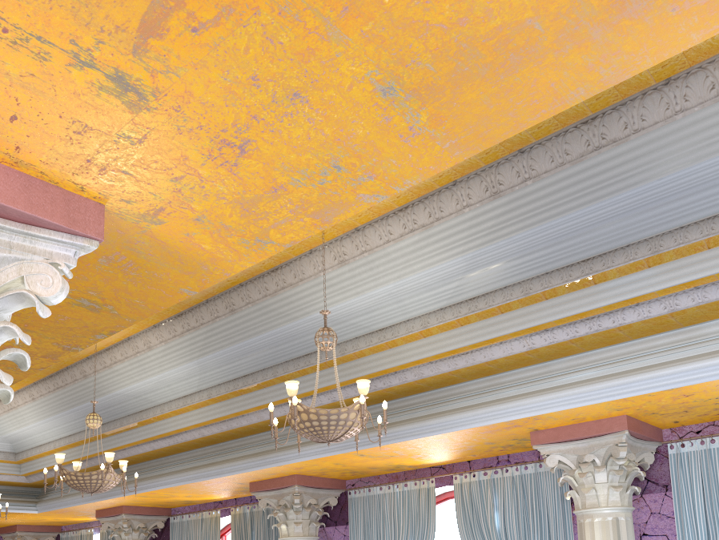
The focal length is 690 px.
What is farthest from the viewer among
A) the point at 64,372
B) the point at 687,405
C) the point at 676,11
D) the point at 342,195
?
the point at 64,372

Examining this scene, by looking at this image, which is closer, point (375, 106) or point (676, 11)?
point (676, 11)

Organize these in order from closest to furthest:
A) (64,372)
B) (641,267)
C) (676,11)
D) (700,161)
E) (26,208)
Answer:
(676,11) < (26,208) < (700,161) < (641,267) < (64,372)

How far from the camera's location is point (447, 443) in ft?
25.2

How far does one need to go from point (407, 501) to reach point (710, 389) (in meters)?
4.62

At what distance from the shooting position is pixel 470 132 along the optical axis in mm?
2559

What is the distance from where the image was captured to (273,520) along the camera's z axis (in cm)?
1085

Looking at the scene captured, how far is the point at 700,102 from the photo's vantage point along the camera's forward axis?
4962mm

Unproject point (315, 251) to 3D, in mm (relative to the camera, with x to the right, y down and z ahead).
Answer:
(-423, -165, 7008)

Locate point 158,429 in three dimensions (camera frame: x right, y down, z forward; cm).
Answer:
(-292, 223, 974)

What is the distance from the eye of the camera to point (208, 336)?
822 cm

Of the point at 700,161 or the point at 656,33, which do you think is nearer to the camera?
the point at 656,33

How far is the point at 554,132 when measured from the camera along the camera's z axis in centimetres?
552

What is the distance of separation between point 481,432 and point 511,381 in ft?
2.07

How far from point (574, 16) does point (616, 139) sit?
134 inches

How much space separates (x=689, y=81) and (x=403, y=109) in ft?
10.9

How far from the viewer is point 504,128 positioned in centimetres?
255

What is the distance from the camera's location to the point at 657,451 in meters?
7.31

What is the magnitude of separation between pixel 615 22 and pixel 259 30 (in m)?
0.98

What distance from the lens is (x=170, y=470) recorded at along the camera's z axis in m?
10.4

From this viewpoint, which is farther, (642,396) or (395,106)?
(642,396)

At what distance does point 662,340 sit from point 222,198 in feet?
15.4

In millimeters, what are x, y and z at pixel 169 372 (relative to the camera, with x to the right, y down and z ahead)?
(-2453, 1282, 8867)
